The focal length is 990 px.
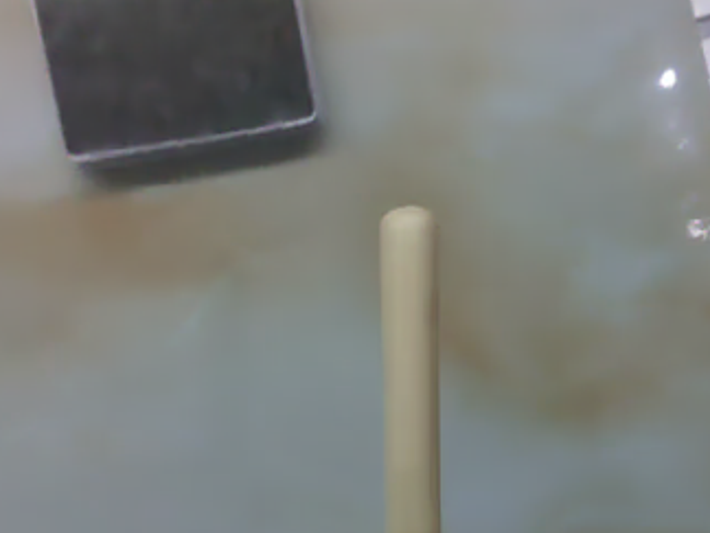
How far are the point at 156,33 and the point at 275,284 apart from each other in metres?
0.110

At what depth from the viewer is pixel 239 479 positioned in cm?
42.8

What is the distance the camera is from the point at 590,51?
418 millimetres

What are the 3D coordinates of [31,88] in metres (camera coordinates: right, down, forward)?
(-0.131, -0.072, 0.418)

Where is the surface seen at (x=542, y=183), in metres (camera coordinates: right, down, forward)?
(0.080, -0.036, 0.421)

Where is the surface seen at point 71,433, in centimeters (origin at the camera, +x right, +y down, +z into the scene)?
(-11.9, 7.0, 42.6)

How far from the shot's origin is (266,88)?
0.401 m

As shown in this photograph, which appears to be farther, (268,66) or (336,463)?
(336,463)

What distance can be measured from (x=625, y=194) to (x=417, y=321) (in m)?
0.284

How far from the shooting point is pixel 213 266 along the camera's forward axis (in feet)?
1.386

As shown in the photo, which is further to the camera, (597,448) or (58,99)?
(597,448)

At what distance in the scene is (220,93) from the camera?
15.79 inches

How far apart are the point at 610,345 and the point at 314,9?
0.191 m

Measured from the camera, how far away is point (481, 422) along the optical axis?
1.400ft

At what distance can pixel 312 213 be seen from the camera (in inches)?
16.59

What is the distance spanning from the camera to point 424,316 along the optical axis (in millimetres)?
162

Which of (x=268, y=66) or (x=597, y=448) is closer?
(x=268, y=66)

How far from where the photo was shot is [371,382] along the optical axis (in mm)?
426

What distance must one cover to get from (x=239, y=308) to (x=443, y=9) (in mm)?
152

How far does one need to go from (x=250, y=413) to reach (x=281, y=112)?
0.418ft

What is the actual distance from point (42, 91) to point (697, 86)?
0.274m
